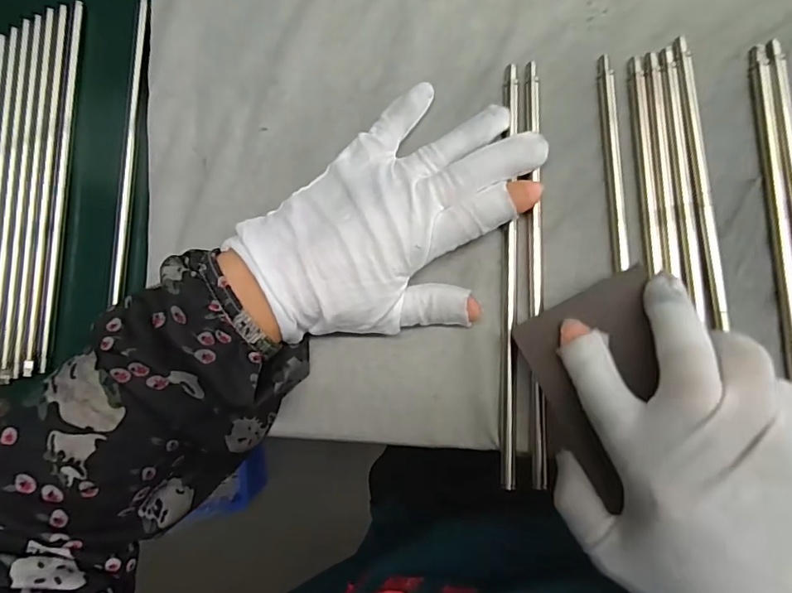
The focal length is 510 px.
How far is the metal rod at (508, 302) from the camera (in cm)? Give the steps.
Opposite edges: (511, 62), (505, 489)
Real size ≈ 22.8 cm
Size in pixels = √((511 - 505)² + (489 - 62)²) = 427 px
Distance from the camera = focal length × real size / size in pixels = 510 × 22.8 / 427 = 27.2 cm
